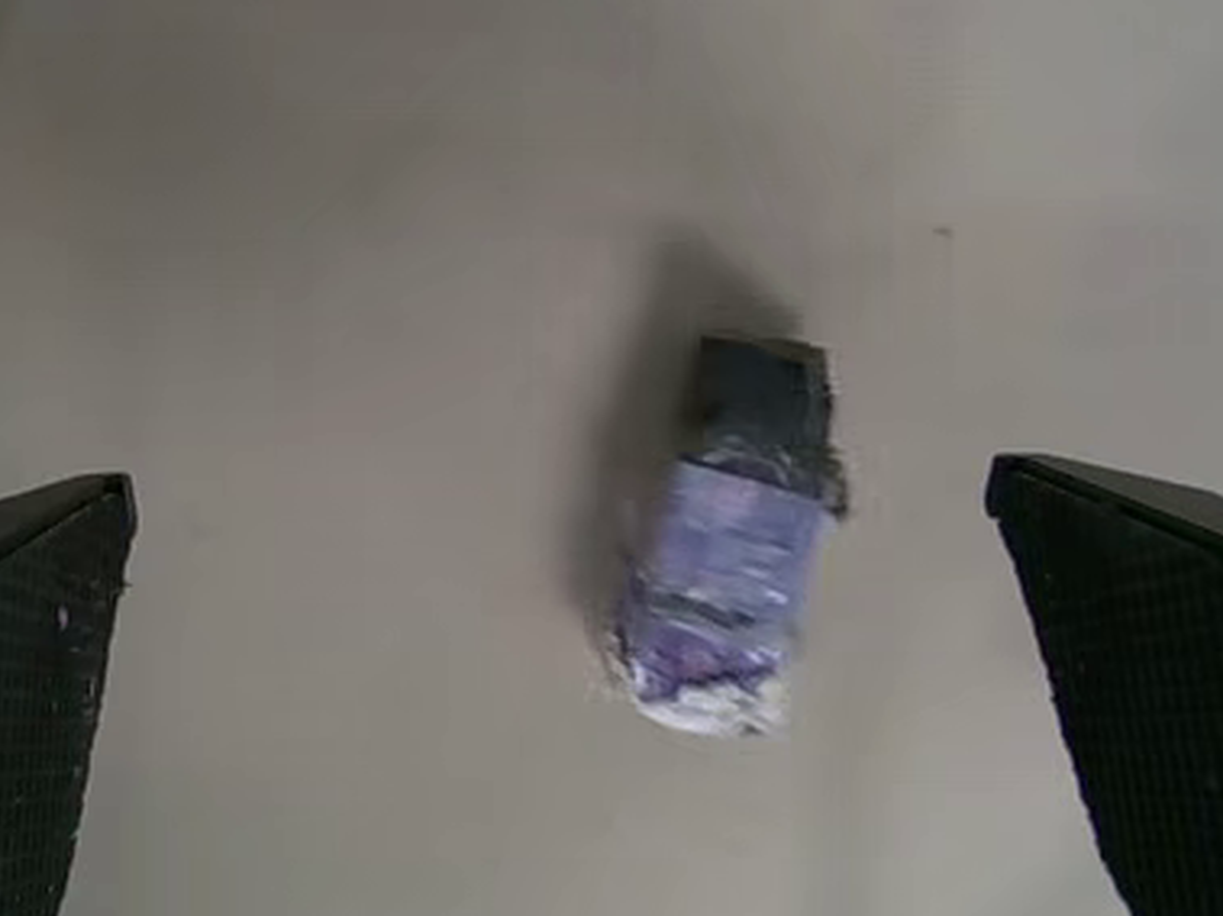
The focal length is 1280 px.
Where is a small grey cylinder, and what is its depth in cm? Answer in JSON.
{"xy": [724, 553], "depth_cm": 13.7}
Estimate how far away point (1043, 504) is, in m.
0.096
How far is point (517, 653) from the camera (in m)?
0.154
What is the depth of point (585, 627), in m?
0.154
